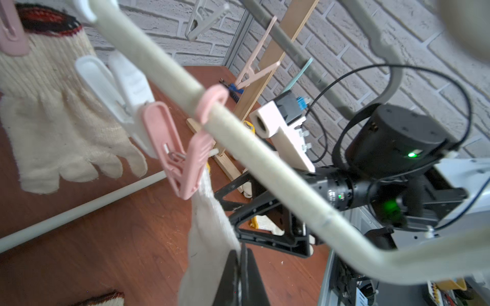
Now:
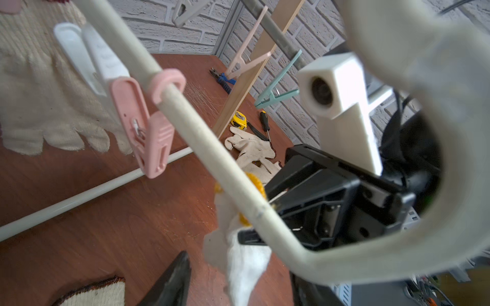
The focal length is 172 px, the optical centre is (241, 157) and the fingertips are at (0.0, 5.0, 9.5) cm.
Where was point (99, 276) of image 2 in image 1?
[98, 290]
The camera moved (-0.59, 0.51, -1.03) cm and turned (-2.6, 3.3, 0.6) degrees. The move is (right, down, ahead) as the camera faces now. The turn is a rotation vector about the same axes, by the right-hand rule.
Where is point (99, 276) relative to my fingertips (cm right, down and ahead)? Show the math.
Match in image 1: (98, 290)
Lens distortion: small
Without the rotation = (98, 290) rotated by (2.6, -3.3, -0.6) degrees = (87, 286)
Parallax in x = 87 − 99 = -12 px
Pixels from centre = 87 − 241 = -154 px
Depth = (focal length × move right − pixels from centre × move ahead) ÷ parallax = (172 × (-0.59) − (-154) × (-1.03)) ÷ (-12) = (-101.48 − 158.62) ÷ (-12) = -260.1 ÷ (-12) = 21.7 cm
Right of the camera ≈ -18.0 cm
Down from the camera ≈ 14.0 cm
From the fingertips = (right, down, depth) − fingertips = (-18.0, 14.0, 21.7) − (0.0, 5.0, 9.5) = (-18.0, 9.0, 12.2) cm
If I closed now, would that point be between the fingertips? no
